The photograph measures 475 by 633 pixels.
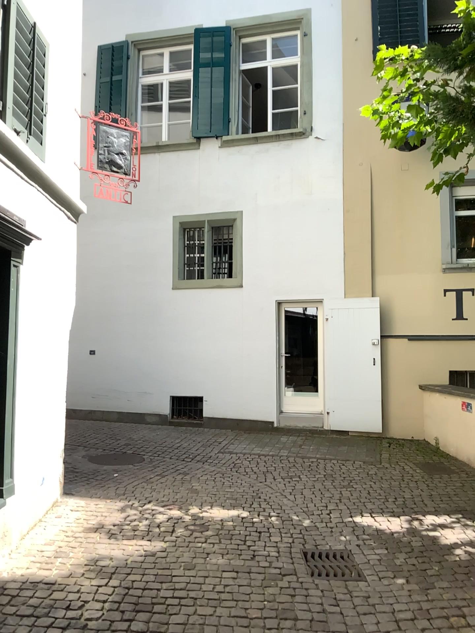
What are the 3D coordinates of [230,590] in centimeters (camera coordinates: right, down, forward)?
(-5, 174, 332)

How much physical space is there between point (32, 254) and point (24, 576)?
2336 millimetres

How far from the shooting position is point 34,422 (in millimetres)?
4336

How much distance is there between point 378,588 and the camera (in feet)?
11.2

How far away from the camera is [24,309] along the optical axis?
4.22 meters

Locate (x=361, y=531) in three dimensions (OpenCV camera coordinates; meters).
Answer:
(1.02, 1.81, 4.40)

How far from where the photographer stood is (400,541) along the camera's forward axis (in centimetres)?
418

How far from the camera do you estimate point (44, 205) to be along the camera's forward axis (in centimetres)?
444

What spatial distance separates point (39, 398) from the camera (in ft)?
14.4

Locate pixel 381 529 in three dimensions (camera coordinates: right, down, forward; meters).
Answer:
(1.20, 1.81, 4.45)

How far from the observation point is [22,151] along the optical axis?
402cm

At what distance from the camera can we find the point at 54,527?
166 inches

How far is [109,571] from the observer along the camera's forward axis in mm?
3494

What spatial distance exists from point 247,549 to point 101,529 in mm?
1190
